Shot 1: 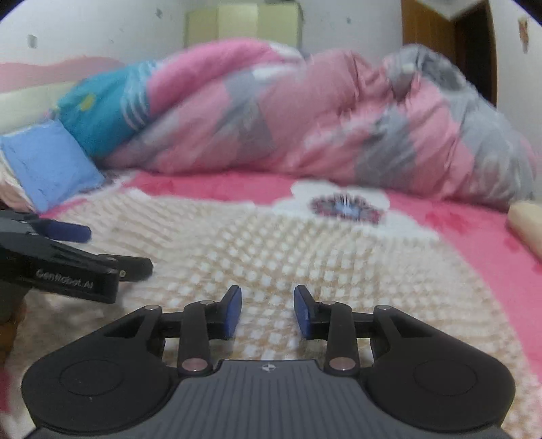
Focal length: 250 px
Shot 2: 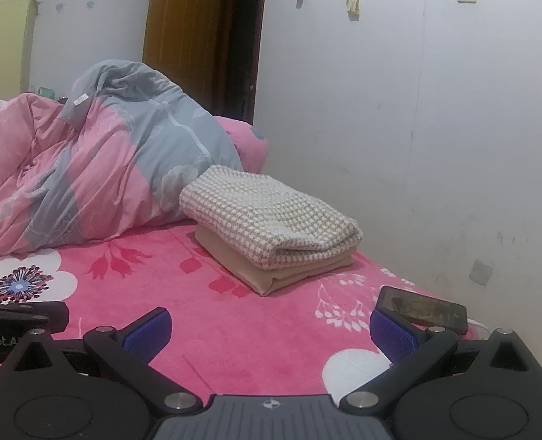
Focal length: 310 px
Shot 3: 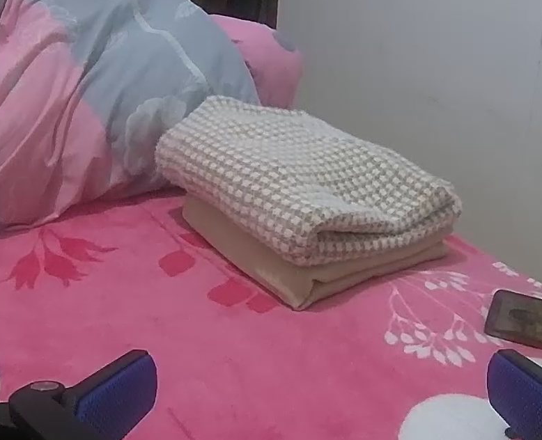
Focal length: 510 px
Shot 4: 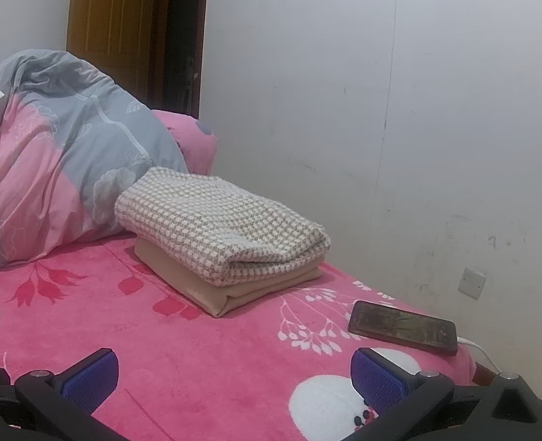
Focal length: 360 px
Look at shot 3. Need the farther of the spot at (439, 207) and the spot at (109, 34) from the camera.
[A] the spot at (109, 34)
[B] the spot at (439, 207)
[A] the spot at (109, 34)
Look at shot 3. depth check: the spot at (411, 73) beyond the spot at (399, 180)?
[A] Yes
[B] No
[A] Yes
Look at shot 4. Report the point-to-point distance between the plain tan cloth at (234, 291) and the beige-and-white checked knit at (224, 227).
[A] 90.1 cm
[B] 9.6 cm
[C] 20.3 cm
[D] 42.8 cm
[B] 9.6 cm
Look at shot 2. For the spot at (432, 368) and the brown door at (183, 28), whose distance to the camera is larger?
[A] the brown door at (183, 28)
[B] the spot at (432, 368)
[A] the brown door at (183, 28)
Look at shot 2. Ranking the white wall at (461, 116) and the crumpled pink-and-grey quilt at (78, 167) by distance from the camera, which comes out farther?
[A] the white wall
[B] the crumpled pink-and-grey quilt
[A] the white wall
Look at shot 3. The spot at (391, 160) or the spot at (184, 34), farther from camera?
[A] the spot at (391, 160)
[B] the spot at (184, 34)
[B] the spot at (184, 34)
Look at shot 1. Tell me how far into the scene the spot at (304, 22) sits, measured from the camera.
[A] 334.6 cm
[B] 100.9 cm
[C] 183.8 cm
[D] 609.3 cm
[C] 183.8 cm
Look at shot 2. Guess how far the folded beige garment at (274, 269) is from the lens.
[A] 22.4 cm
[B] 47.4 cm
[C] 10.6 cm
[B] 47.4 cm
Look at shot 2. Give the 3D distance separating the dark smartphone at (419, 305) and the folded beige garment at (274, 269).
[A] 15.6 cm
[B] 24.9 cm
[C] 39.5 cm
[B] 24.9 cm
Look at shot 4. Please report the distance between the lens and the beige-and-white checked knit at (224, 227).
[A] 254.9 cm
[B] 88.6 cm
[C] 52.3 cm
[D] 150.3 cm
[C] 52.3 cm
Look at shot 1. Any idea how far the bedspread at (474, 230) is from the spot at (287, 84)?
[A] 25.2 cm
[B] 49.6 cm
[B] 49.6 cm
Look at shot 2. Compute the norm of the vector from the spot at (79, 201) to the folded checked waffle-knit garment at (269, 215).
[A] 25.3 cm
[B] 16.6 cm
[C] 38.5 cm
[C] 38.5 cm
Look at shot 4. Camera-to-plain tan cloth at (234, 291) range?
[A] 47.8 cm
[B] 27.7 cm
[A] 47.8 cm
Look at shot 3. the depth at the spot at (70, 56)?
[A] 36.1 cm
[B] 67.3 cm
[B] 67.3 cm
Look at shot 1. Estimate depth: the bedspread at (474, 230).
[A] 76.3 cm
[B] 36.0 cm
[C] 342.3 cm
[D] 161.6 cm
[B] 36.0 cm
